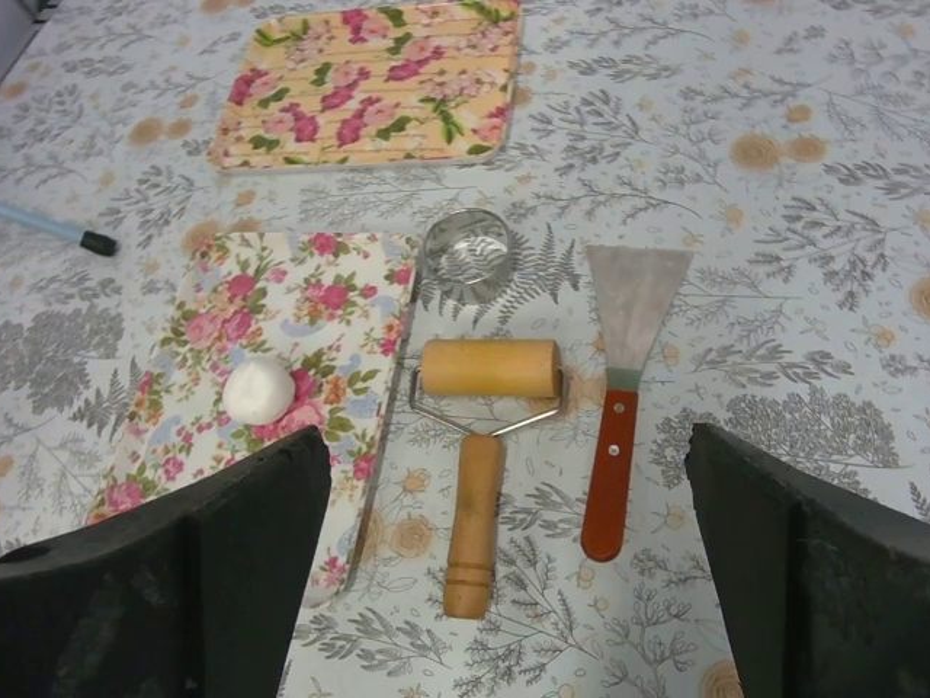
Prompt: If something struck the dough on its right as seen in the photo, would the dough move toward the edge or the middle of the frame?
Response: the edge

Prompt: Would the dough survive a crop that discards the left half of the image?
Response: no

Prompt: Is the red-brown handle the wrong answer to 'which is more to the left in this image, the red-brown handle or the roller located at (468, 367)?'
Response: yes

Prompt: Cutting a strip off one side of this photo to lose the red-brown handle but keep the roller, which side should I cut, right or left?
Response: right

